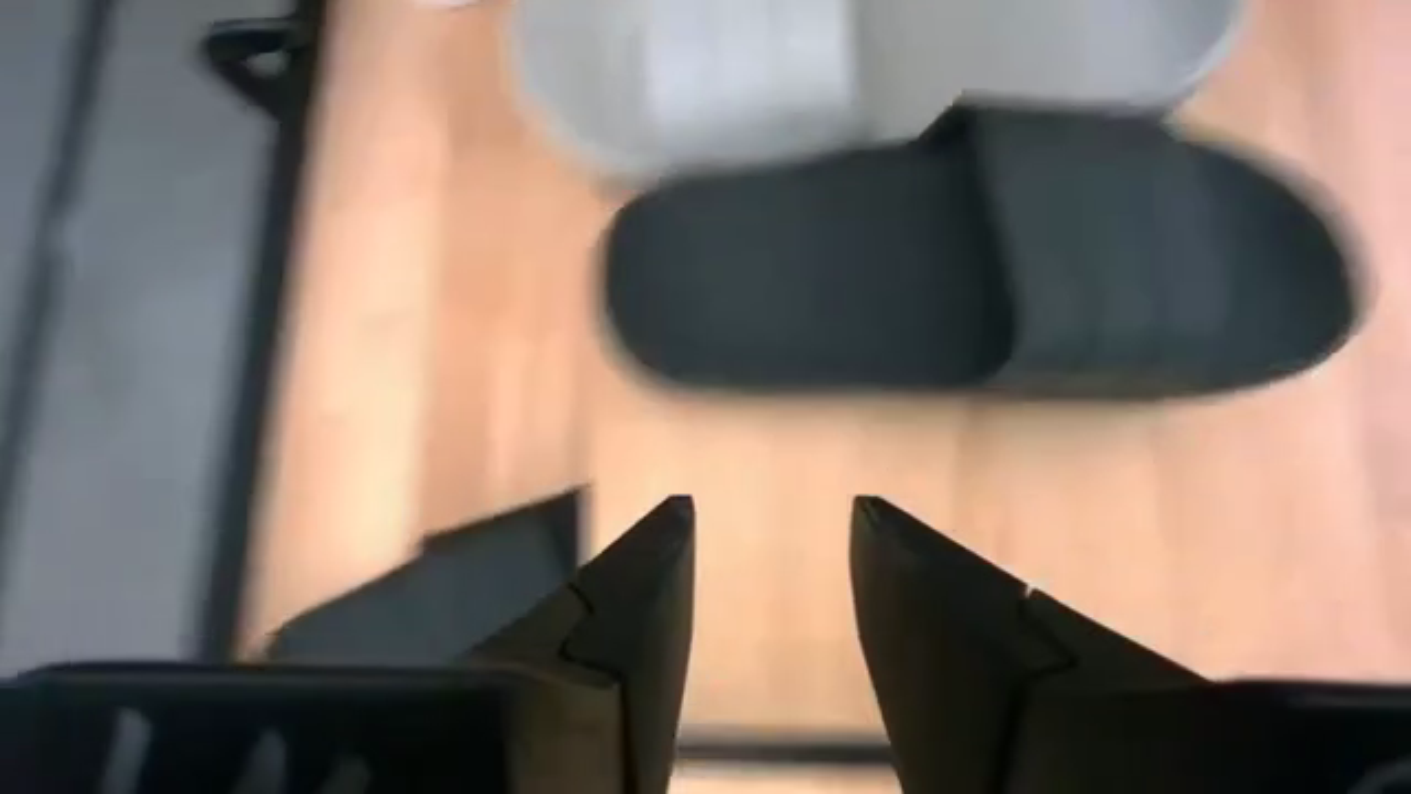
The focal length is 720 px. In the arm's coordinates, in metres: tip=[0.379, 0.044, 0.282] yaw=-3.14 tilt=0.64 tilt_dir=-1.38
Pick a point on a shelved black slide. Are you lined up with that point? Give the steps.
Shelved black slide: pixel (982, 254)
Where the gripper would land if it went straight down: (799, 570)
Offset right in the image ≈ 0.062 m
Offset up in the image ≈ 0.098 m
Image right, in the arm's axes = (cos(yaw), sin(yaw)) = (cos(-3.14), sin(-3.14)) = (-1.000, -0.002)
Image up, in the arm's axes = (-sin(yaw), cos(yaw)) = (0.002, -1.000)
Move = offset right * image right + offset up * image up = 0.062 * (-1.000, -0.002) + 0.098 * (0.002, -1.000) = (-0.062, -0.098) m
Target = tip + move = (0.379, 0.044) + (-0.062, -0.098) = (0.317, -0.054) m
Length of the move = sqrt((-0.062)^2 + (-0.098)^2) = 0.116 m
Lined up (within 0.02 m)? 0.116 >= 0.02, so no
